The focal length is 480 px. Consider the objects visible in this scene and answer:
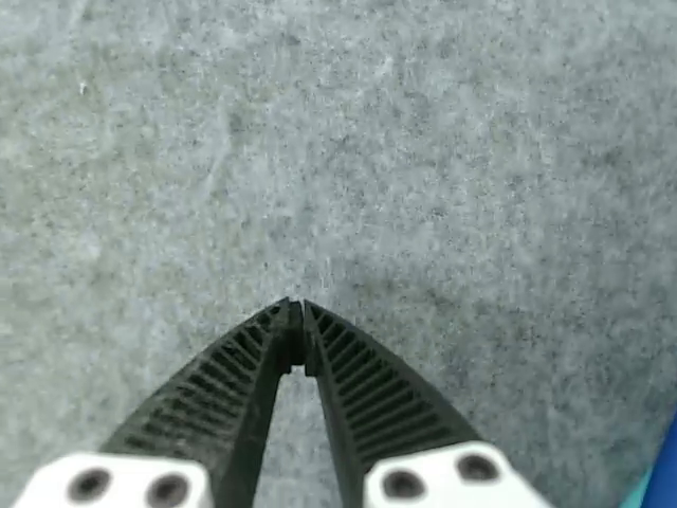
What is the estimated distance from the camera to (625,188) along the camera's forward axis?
15.3cm

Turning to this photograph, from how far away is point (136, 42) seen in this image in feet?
0.59

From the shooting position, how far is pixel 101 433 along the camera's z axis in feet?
0.50

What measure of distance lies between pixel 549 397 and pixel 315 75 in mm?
129

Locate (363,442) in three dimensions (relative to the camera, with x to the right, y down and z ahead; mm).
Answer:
(6, 35, 85)

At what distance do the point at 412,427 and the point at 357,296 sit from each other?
0.225 ft

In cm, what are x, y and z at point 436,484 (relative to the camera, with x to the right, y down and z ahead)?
(1.6, 3.6, 7.3)

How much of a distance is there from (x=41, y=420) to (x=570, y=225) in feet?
0.59

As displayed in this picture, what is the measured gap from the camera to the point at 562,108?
0.526 feet

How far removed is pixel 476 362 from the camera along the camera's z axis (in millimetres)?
147

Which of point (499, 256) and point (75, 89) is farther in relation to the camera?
point (75, 89)

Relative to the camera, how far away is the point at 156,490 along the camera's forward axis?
0.240 feet

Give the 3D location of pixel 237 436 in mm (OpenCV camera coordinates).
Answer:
(-17, 34, 87)

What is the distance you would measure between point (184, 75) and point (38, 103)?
56 mm

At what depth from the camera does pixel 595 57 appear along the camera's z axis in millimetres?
163

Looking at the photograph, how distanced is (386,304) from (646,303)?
0.08m

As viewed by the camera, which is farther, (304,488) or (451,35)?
(451,35)

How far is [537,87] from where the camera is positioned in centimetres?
16.3

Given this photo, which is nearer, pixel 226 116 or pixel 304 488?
pixel 304 488

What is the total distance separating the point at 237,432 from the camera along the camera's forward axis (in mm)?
87

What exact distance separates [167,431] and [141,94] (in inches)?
5.17
